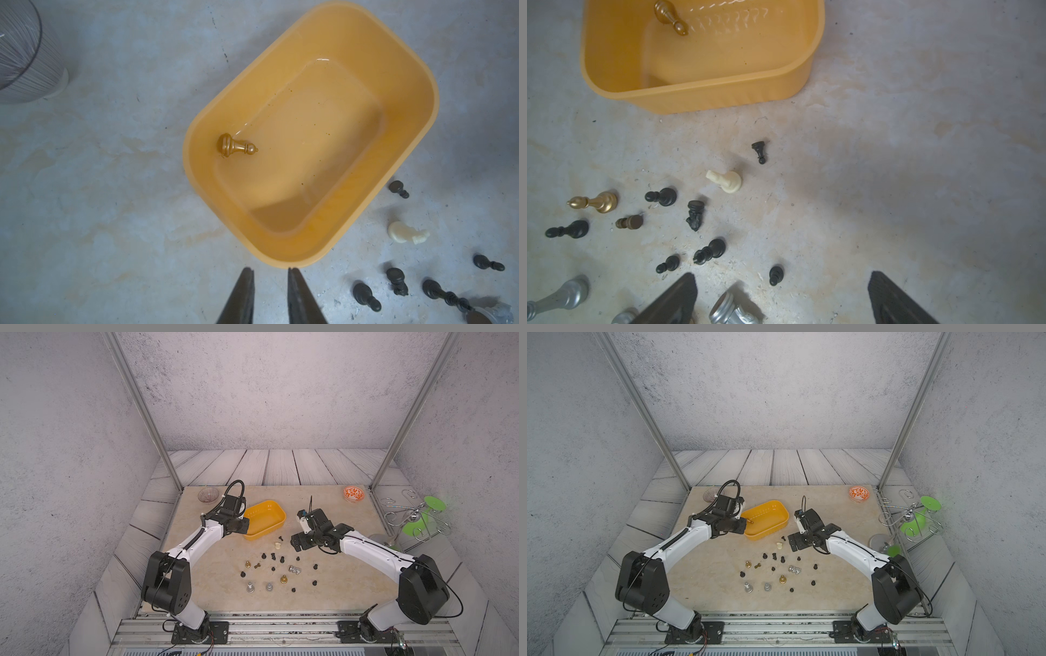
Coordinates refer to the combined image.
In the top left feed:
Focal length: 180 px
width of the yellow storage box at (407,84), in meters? 0.163 m or so.
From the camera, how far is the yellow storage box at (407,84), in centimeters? Estimated at 19.8 cm.
